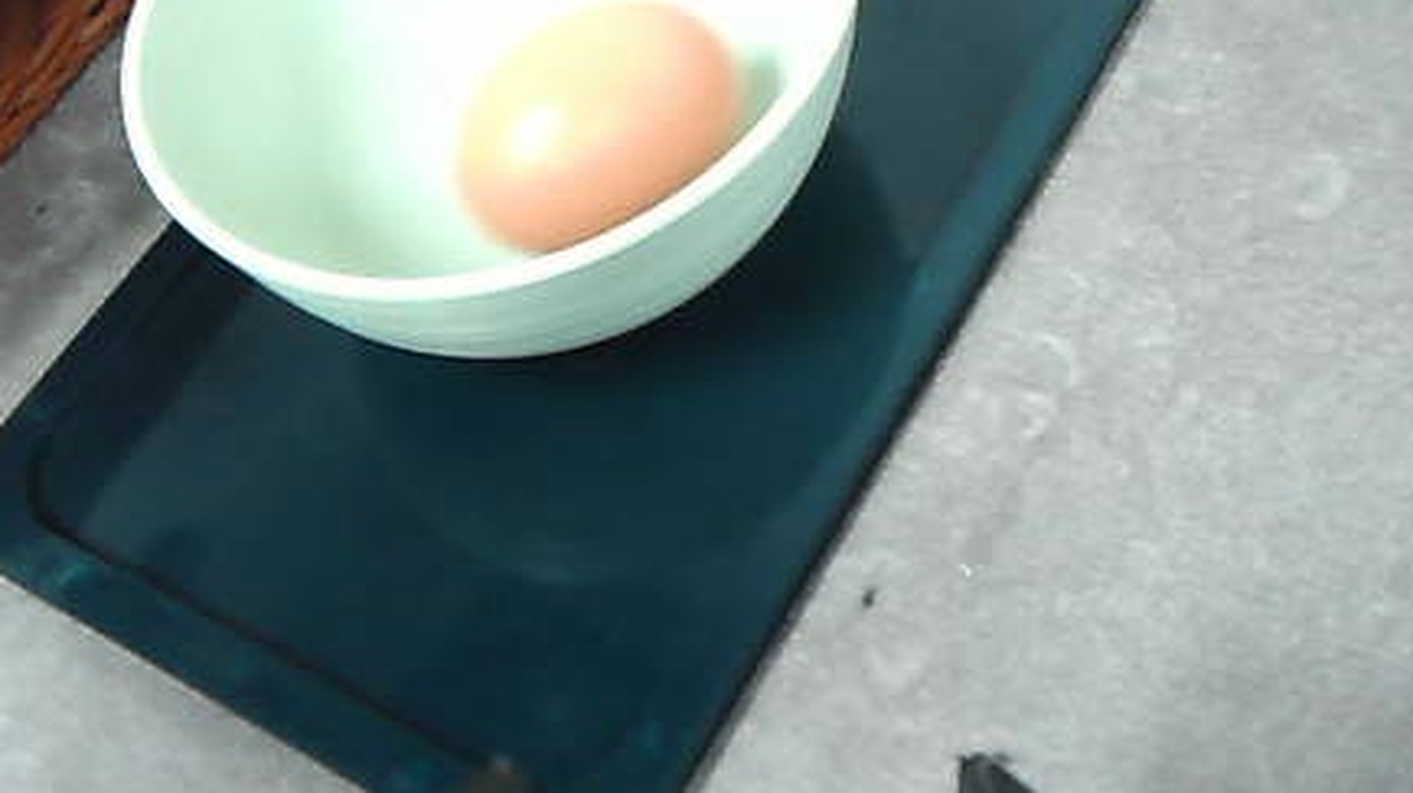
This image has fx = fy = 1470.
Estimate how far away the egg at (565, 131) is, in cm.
27.3
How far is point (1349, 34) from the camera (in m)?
0.296
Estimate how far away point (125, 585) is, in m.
0.280
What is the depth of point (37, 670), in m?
0.282
